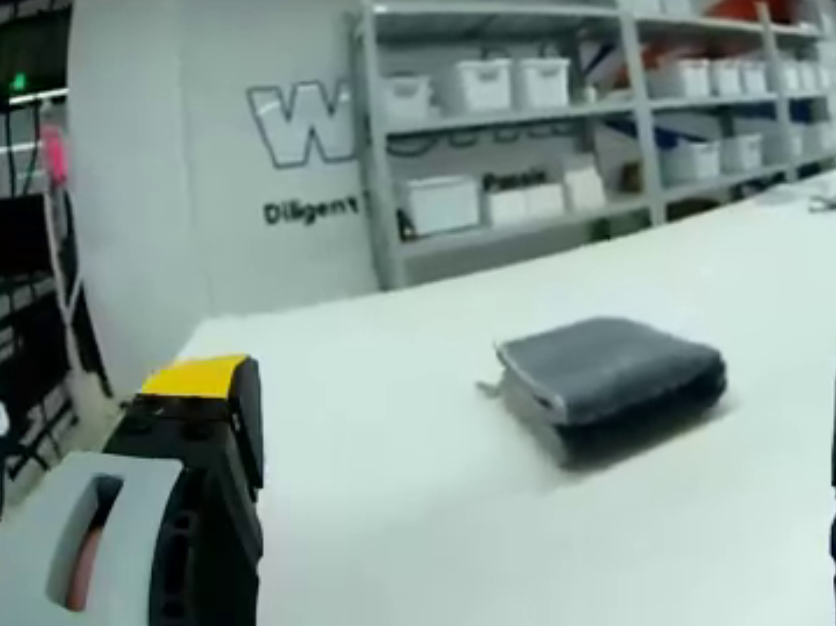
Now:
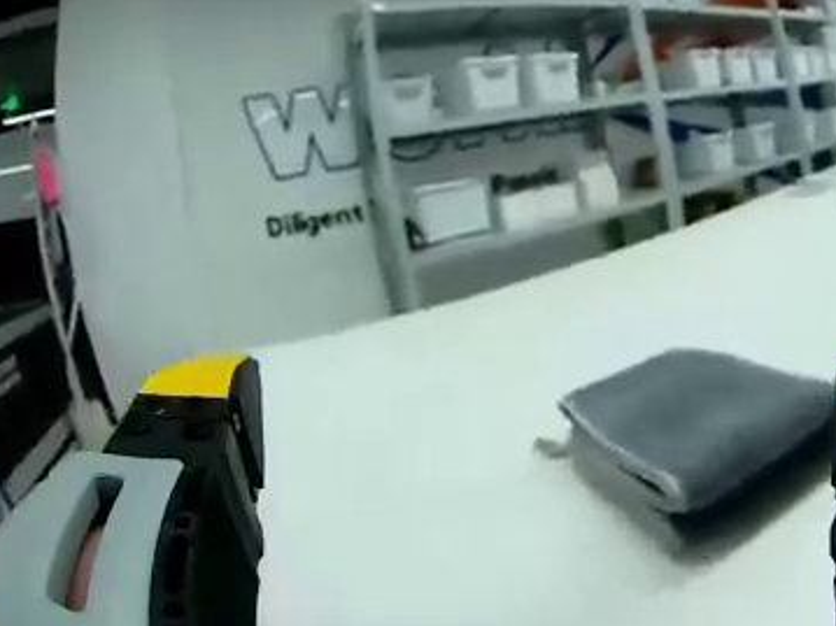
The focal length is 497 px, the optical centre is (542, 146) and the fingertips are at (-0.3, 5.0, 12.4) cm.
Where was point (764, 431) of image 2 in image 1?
[648, 373]
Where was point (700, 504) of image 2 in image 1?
[581, 420]
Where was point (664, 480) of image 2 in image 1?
[554, 398]
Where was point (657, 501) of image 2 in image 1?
[548, 416]
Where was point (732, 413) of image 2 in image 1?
[626, 358]
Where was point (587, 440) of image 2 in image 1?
[514, 379]
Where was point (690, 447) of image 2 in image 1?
[584, 379]
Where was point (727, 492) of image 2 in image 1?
[609, 413]
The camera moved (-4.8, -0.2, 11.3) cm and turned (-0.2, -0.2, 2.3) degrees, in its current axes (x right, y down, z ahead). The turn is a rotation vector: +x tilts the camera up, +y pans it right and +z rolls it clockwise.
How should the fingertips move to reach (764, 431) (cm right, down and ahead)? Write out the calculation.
Same point in image 1: (648, 373)
Lens distortion: too large to triangulate
Estimated depth ~ 25.7 cm
Right of the camera ~ 14.3 cm
Down from the camera ~ 18.4 cm
From the fingertips = (right, down, depth) - fingertips = (14.3, 18.4, 25.7) - (-0.3, 5.0, 12.4) = (14.6, 13.4, 13.3) cm
Would the fingertips close on that exact spot? no
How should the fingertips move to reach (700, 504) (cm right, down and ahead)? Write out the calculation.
Same point in image 1: (581, 420)
Lens distortion: too large to triangulate
Estimated depth ~ 21.6 cm
Right of the camera ~ 8.9 cm
Down from the camera ~ 20.3 cm
From the fingertips = (right, down, depth) - fingertips = (8.9, 20.3, 21.6) - (-0.3, 5.0, 12.4) = (9.2, 15.3, 9.2) cm
Would the fingertips close on that exact spot? no
